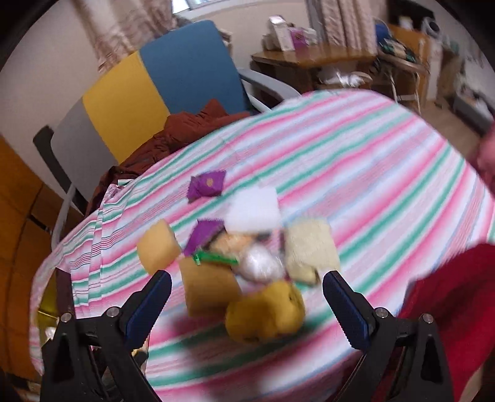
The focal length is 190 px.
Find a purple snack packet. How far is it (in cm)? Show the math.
Position in the image: (207, 228)
Edge pixels: (184, 248), (215, 219)
Size in the image = √((215 − 184)² + (248 − 219)²) = 42 px
Real size ≈ 5.9 cm
Depth = focal length × real size / size in the image = 190 × 5.9 / 42 = 26.7 cm
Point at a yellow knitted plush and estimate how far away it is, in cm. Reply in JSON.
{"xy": [270, 313], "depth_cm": 14.4}
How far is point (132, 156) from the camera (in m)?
0.733
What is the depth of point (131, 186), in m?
0.406
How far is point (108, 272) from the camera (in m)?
0.285
